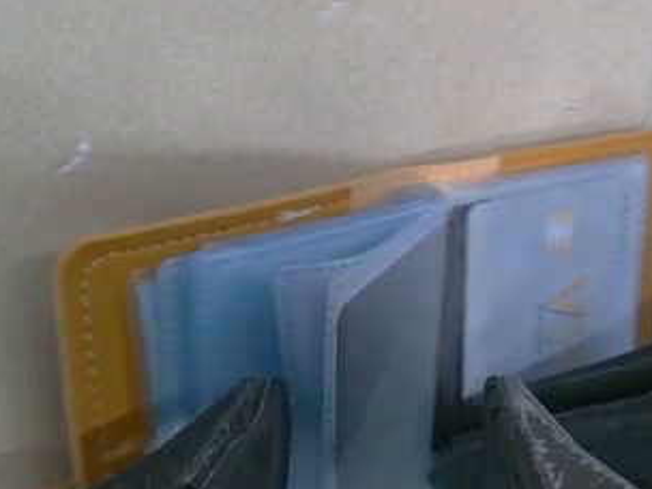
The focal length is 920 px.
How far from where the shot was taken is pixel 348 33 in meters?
0.177

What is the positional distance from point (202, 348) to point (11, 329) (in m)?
0.031

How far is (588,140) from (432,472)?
0.087 meters

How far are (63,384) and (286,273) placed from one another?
0.043 m

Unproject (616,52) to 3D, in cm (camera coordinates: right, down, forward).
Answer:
(7.1, -4.7, 21.9)

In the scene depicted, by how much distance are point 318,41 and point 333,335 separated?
0.057 m

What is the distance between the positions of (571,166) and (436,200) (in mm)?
41

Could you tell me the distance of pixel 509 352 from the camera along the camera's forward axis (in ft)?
0.673

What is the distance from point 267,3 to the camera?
0.548ft

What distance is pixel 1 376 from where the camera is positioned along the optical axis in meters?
0.156

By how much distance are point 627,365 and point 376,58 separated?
0.082 meters

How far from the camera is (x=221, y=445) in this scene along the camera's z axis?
0.111 metres

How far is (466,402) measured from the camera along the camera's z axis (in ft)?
0.653

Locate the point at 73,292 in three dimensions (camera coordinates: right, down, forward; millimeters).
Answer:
(-41, 8, 157)

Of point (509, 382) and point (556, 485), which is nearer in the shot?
point (556, 485)

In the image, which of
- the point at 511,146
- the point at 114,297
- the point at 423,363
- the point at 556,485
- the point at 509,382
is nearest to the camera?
the point at 556,485

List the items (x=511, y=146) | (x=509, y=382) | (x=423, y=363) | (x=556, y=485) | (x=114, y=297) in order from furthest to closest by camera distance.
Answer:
(x=511, y=146) > (x=423, y=363) > (x=114, y=297) > (x=509, y=382) > (x=556, y=485)

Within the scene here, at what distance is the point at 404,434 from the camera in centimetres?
18.0

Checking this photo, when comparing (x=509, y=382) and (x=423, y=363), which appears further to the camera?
(x=423, y=363)

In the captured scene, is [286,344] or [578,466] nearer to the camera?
[578,466]

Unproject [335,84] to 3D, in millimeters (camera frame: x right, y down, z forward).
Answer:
(2, -31, 178)

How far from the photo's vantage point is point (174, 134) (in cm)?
16.3

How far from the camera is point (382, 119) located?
186mm
